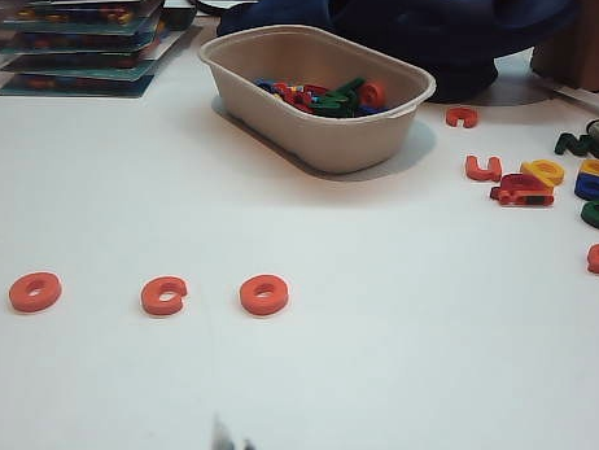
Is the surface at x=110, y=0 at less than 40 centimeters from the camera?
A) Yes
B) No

B) No

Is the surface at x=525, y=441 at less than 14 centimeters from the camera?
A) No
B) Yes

A) No

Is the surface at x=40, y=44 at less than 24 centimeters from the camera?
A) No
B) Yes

A) No

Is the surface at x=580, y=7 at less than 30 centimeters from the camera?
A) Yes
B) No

B) No

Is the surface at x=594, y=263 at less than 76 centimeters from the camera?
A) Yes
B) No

A) Yes

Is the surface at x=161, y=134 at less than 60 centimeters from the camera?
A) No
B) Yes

B) Yes

